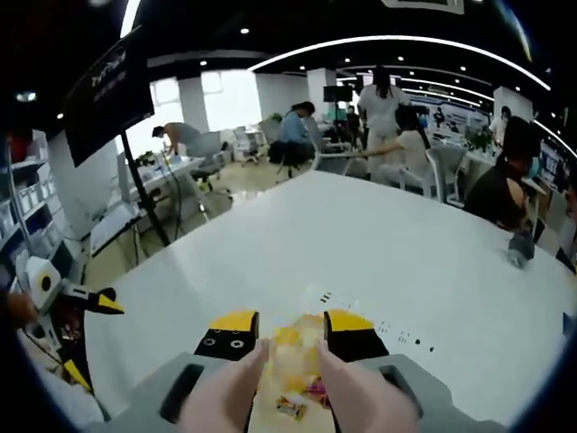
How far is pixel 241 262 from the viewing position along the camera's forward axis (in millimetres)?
450

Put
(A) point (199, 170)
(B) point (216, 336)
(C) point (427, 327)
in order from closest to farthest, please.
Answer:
(B) point (216, 336), (C) point (427, 327), (A) point (199, 170)

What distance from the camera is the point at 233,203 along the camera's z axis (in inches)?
94.73

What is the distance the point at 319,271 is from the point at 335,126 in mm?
3633

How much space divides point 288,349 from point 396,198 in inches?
24.79

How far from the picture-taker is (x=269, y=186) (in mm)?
2896

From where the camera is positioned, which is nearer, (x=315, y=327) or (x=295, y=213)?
(x=315, y=327)

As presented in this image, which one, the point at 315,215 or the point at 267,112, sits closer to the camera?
the point at 315,215

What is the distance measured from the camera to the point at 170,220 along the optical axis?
237.0 cm

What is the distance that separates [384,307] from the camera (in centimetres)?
30.0

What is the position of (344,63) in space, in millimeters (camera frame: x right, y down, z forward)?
(1595, -4792, 4073)

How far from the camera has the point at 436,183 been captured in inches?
23.33

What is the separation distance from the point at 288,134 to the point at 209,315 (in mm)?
2217

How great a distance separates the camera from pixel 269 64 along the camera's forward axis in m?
4.123

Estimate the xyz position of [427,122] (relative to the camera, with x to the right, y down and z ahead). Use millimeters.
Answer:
(4181, -3103, 4143)

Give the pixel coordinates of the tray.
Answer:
(287,406)

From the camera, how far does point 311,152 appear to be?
7.103ft

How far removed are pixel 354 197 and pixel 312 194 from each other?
16.2 cm
